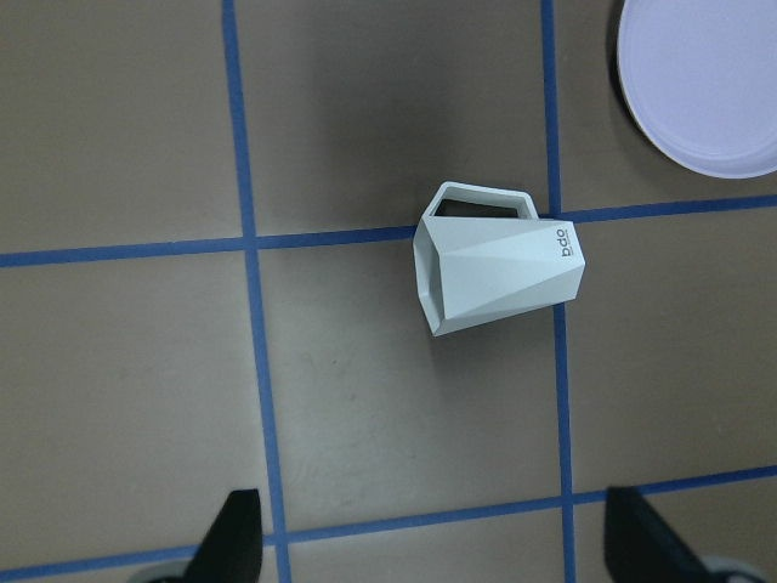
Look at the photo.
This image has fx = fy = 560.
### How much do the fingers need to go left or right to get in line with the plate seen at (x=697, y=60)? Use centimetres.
Right 22.9 cm

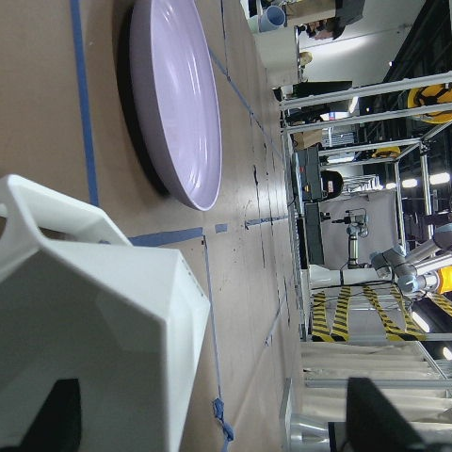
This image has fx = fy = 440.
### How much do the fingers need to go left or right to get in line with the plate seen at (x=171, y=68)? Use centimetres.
Left 2.1 cm

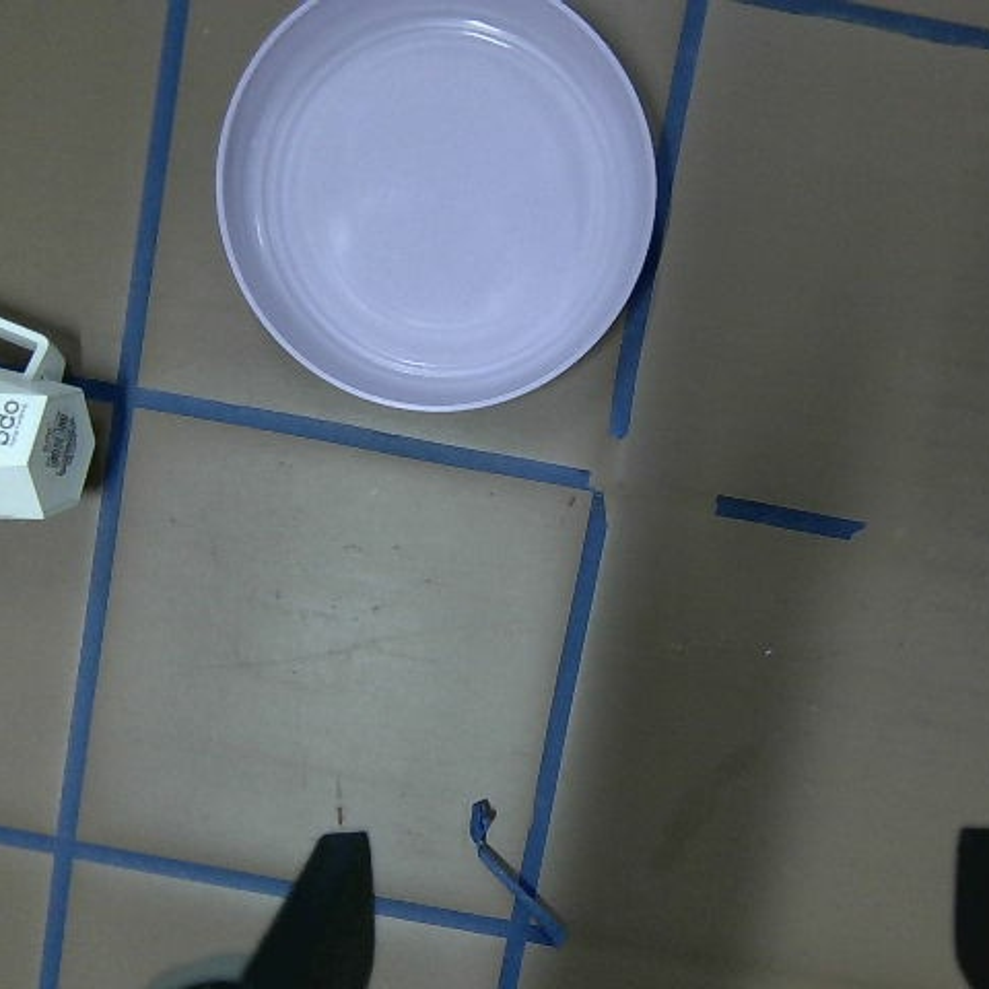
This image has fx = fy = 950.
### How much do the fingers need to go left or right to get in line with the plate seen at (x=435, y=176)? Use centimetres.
Left 8.8 cm

